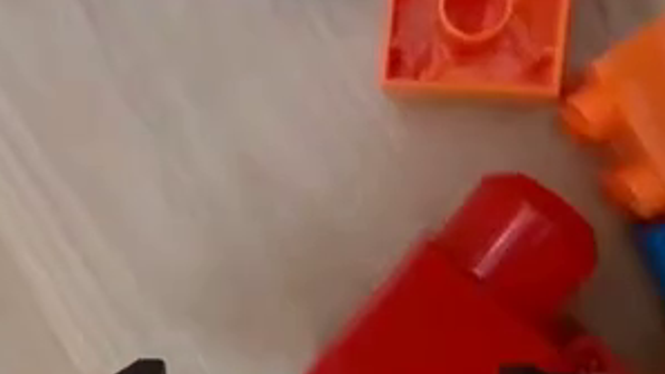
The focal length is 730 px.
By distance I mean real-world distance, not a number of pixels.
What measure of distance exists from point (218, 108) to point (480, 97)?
0.188 feet

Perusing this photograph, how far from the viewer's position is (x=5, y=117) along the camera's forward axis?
0.171 m

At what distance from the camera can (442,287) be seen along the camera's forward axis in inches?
5.34

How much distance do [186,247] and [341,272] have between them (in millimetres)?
37

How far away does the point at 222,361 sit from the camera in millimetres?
167

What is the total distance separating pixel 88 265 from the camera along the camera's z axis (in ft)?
0.557

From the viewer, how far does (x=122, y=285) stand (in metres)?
0.169

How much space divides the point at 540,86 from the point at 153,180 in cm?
8.6

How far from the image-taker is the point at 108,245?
169mm

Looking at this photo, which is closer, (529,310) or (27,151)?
(529,310)

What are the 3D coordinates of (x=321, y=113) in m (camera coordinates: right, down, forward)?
(-0.003, -0.016, 0.164)

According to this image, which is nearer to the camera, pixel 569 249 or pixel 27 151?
pixel 569 249

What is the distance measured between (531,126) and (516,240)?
33 millimetres

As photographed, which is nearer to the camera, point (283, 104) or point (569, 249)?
point (569, 249)

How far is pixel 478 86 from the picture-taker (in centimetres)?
13.9

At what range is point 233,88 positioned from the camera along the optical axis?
6.52 inches

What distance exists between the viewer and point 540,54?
0.140 metres

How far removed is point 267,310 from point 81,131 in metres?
0.061

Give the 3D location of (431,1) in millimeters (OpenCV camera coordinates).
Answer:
(18, -35, 146)

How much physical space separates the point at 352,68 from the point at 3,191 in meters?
0.089

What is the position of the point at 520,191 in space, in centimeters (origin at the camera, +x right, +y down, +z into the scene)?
(3.5, 0.1, 13.9)
